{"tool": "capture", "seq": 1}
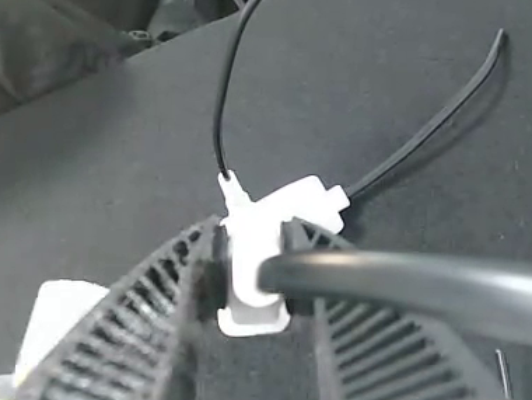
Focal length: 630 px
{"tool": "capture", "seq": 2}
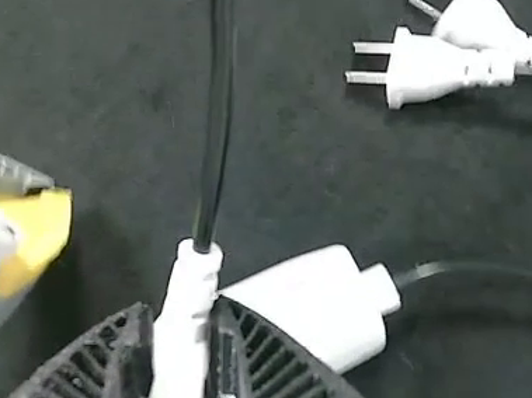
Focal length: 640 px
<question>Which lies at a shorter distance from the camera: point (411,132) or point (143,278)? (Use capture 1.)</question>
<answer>The closer one is point (143,278).</answer>
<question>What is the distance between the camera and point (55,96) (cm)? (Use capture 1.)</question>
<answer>About 48.3cm.</answer>
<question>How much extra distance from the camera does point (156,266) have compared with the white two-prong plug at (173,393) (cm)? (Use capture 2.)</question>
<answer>8.4cm farther.</answer>
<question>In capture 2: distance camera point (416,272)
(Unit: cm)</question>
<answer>Looks like 20.1cm.</answer>
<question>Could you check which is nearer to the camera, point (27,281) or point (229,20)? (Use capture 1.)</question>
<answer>Going with point (27,281).</answer>
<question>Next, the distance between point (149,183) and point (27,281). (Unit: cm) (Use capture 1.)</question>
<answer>Estimated: 8.8cm.</answer>
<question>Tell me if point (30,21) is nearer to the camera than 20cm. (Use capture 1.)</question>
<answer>no</answer>
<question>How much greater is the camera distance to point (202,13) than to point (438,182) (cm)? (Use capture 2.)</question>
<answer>3.4cm farther.</answer>
